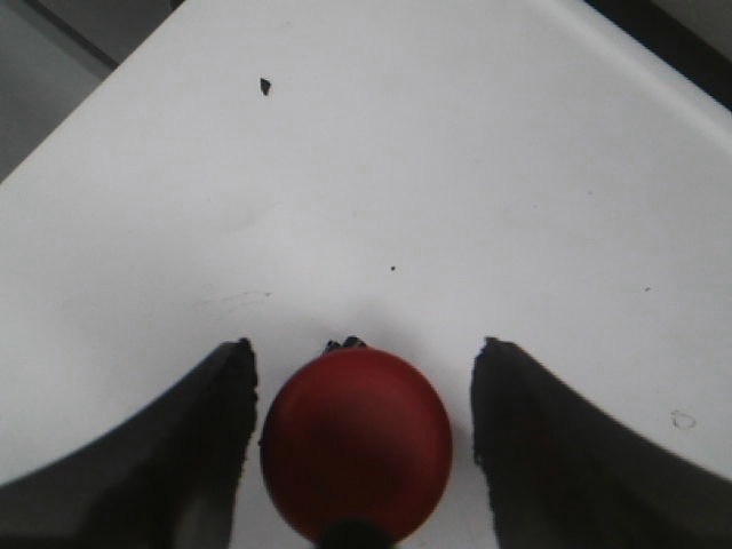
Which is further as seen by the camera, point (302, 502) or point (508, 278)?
point (508, 278)

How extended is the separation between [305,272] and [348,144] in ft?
0.16

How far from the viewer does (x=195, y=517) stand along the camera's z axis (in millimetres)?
86

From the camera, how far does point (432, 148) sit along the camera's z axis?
0.672ft

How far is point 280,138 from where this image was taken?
199 millimetres

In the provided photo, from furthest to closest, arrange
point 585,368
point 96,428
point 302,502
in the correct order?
point 585,368 > point 96,428 > point 302,502

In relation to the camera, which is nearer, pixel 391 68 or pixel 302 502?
pixel 302 502

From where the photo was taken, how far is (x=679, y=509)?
6.3cm

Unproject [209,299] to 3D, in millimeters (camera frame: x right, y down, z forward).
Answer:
(-52, 17, 185)

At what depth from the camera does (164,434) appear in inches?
3.20

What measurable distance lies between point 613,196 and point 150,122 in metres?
0.17

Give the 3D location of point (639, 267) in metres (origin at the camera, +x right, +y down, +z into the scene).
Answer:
(0.100, 0.007, 0.208)

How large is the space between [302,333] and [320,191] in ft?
0.16

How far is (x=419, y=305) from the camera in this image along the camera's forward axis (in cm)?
19.3

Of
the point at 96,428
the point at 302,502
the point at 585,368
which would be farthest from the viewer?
the point at 585,368

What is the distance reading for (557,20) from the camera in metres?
0.22

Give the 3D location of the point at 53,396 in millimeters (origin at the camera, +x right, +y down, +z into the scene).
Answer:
(-96, 45, 173)

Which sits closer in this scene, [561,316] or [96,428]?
[96,428]

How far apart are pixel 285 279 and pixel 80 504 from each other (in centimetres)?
12.8

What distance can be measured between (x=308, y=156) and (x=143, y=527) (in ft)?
0.47

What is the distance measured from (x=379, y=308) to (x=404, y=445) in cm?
8.1

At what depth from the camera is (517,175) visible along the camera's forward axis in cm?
20.7

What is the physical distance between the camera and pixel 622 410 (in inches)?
7.73
